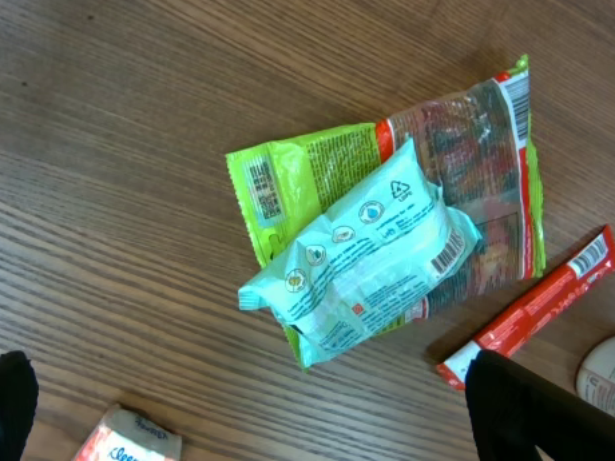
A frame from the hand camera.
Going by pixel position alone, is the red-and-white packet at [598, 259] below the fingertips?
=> no
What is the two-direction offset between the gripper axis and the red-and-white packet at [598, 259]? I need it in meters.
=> right: 0.236 m / down: 0.081 m
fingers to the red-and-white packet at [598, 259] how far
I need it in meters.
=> roughly 0.310 m
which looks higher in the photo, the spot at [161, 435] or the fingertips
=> the fingertips
